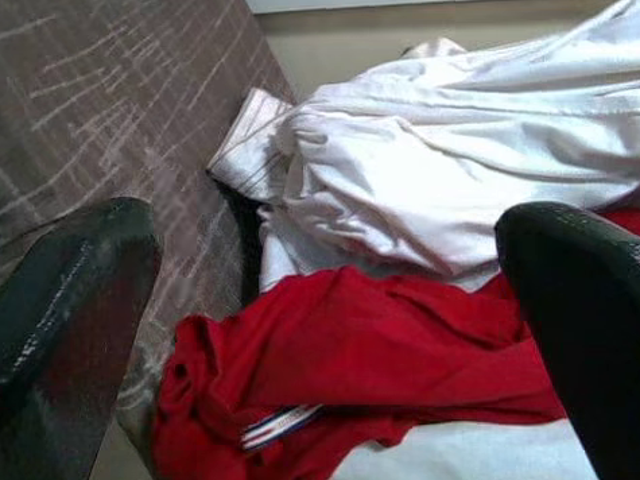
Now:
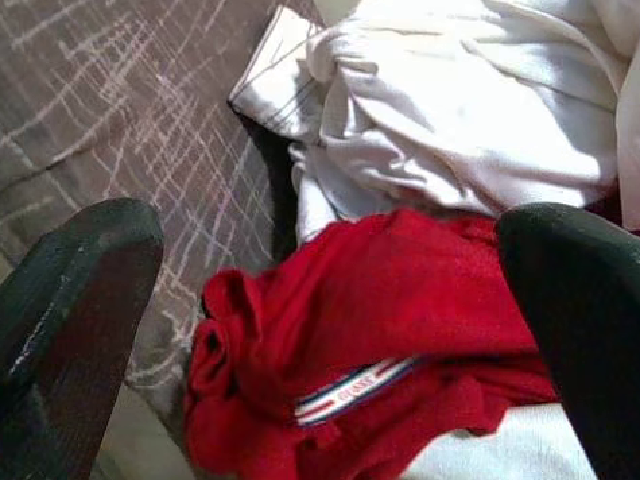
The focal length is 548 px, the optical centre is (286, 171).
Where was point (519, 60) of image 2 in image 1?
[446, 137]
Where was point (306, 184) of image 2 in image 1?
[270, 240]
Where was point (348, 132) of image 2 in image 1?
[303, 194]
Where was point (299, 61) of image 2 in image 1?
[270, 136]
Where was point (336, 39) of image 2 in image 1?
[296, 118]
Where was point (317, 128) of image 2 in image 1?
[281, 193]
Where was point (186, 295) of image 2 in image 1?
[160, 330]
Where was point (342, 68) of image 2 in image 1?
[299, 140]
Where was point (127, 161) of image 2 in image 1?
hidden
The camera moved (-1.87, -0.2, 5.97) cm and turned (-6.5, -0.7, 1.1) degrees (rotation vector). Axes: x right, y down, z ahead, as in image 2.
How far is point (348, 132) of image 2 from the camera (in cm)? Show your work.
In image 1: (303, 194)
Lens distortion: small
Without the rotation = (303, 194) rotated by (6.5, 0.7, -1.1) degrees = (310, 131)
Parallax in x = 310 − 348 = -38 px
Pixels from centre = 310 − 286 = 24 px
Depth = (focal length × move right − pixels from centre × move ahead) ÷ parallax = (548 × (-1.87) − 24 × 5.97) ÷ (-38) = (-1024.76 − 143.28) ÷ (-38) = -1168.04 ÷ (-38) = 30.7 cm
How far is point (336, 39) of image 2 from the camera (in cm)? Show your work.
In image 1: (296, 118)
Lens distortion: small
Without the rotation = (296, 118) rotated by (6.5, 0.7, -1.1) degrees = (301, 54)
Parallax in x = 301 − 336 = -35 px
Pixels from centre = 301 − 286 = 15 px
Depth = (focal length × move right − pixels from centre × move ahead) ÷ parallax = (548 × (-1.87) − 15 × 5.97) ÷ (-35) = (-1024.76 − 89.55) ÷ (-35) = -1114.31 ÷ (-35) = 31.8 cm
